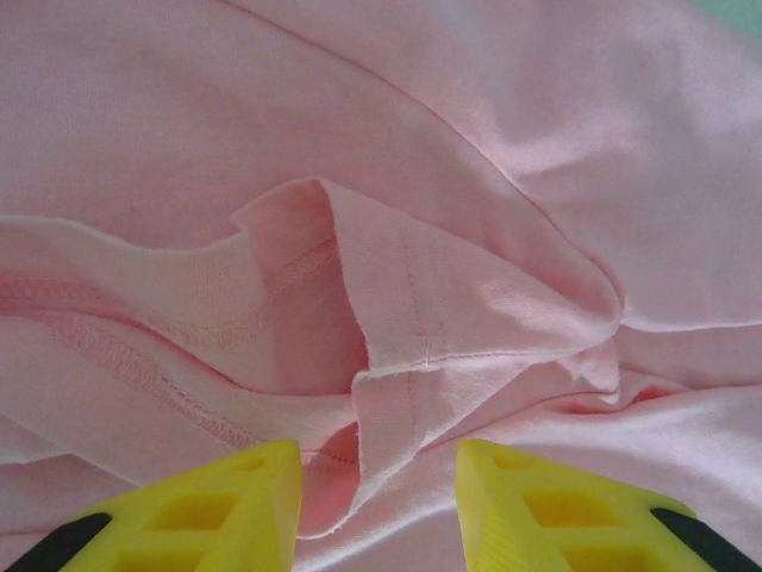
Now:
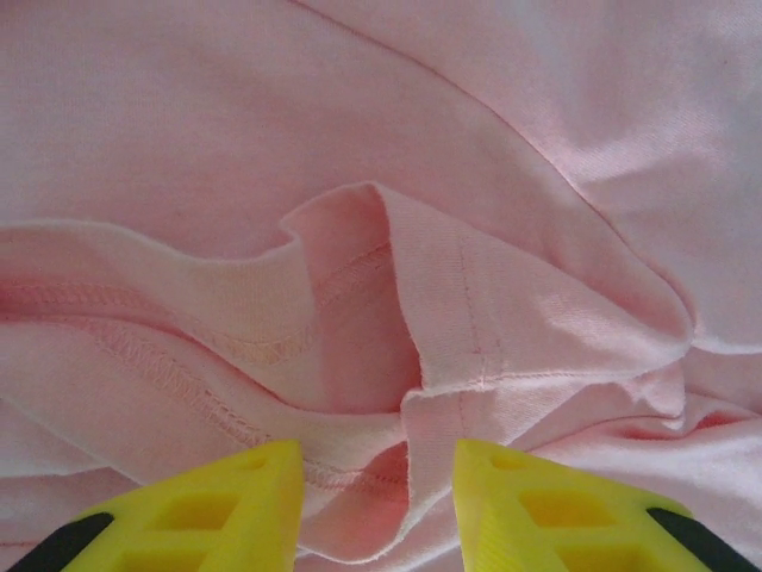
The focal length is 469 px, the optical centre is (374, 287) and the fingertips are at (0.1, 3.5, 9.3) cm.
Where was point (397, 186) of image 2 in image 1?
[342, 181]
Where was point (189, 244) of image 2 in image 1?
[143, 238]
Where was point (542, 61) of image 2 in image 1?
[474, 63]
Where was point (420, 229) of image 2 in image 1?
[364, 220]
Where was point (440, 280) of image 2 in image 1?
[384, 268]
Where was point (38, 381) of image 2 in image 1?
out of view
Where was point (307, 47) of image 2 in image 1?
[253, 50]
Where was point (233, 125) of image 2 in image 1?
[185, 125]
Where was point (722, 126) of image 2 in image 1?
[642, 123]
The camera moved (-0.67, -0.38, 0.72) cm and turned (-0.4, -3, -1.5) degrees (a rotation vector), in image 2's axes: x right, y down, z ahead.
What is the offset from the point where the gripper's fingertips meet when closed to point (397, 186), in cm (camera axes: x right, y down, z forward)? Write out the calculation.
Same point in image 1: (342, 181)
Lens distortion: small
With the camera's turn undone = (342, 181) rotated by (0.4, 3, 1.5) degrees = (369, 177)
Shift in x = 369 - 397 = -28 px
Pixels from centre = 369 - 374 = -5 px
Depth = (focal length × move right - pixels from centre × move ahead) / shift = (469 × (-0.67) - (-5) × 0.72) / (-28) = (-314.23 - (-3.6)) / (-28) = -310.63 / (-28) = 11.1 cm
Right of the camera = (x - centre x) × depth / focal length = (397 - 374) × 11.1 / 469 = 0.5 cm
Down from the camera = (y - centre y) × depth / focal length = (186 - 287) × 11.1 / 469 = -2.4 cm
Offset = (right, down, depth) - fingertips = (0.5, -2.4, 11.1) - (0.1, 3.5, 9.3) = (0.4, -5.9, 1.8) cm
Between the fingers? no
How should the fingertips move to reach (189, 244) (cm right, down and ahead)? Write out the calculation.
Same point in image 1: (143, 238)
Lens distortion: small, but the parallax is too slight for a reliable depth
Estimated depth ≈ 11.1 cm
Right of the camera = (x - centre x) × depth / focal length = (189 - 374) × 11.1 / 469 = -4.4 cm
Down from the camera = (y - centre y) × depth / focal length = (244 - 287) × 11.1 / 469 = -1.0 cm
Offset = (right, down, depth) - fingertips = (-4.4, -1.0, 11.1) - (0.1, 3.5, 9.3) = (-4.5, -4.5, 1.8) cm
Between the fingers? no
